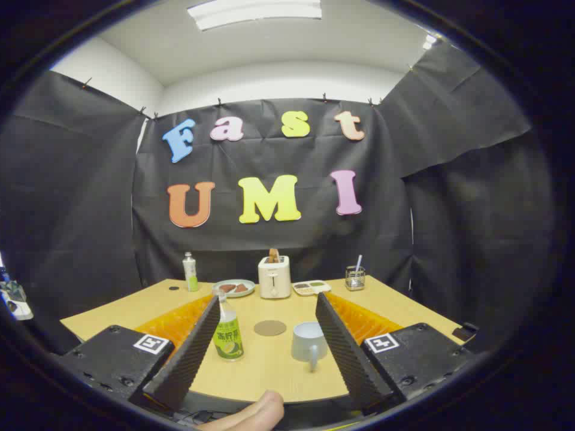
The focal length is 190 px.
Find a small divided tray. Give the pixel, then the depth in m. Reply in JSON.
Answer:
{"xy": [311, 288], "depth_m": 0.770}

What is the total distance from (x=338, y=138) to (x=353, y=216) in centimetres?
59.2

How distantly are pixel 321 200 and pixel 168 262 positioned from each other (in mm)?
997

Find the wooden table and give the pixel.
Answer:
(265, 371)

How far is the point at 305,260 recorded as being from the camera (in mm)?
1017

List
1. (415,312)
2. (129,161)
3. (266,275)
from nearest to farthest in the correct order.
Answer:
1. (415,312)
2. (266,275)
3. (129,161)

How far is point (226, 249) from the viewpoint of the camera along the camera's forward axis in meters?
1.005

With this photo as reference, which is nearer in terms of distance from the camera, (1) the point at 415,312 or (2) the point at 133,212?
(1) the point at 415,312

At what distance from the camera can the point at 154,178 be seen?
1.005 meters

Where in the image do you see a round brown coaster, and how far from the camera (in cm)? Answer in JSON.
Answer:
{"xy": [270, 327], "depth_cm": 45.2}

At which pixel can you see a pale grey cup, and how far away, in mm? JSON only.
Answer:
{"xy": [309, 342], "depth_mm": 291}

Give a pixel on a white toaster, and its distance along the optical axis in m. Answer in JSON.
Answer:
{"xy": [274, 276], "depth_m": 0.691}

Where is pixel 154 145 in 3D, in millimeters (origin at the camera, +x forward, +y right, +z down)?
(1028, -920, -582)

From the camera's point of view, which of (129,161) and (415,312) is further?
(129,161)

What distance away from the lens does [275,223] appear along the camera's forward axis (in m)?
1.049

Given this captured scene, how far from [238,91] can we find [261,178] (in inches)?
36.98

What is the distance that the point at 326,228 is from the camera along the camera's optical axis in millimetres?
1049

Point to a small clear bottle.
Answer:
[227, 335]

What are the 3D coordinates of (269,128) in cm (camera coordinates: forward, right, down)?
(114.3, -10.8, -65.7)

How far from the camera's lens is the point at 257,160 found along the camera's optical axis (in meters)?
1.107

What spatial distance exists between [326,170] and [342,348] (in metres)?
1.124

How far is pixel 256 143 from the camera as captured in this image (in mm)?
1121

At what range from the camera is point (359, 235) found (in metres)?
1.054
